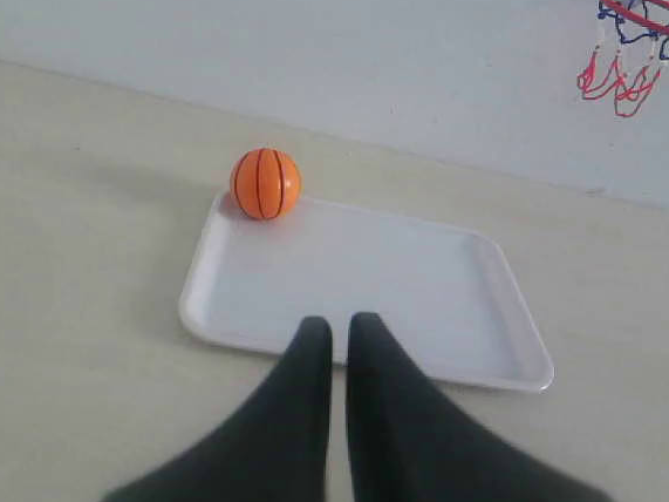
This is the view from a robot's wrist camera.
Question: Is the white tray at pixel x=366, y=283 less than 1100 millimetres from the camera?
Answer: yes

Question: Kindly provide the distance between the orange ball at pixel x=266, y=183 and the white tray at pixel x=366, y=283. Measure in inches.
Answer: 4.5

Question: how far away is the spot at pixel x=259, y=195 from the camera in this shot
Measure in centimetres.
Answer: 47.2

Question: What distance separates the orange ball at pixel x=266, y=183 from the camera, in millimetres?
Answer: 470

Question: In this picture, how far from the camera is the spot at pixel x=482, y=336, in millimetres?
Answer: 434

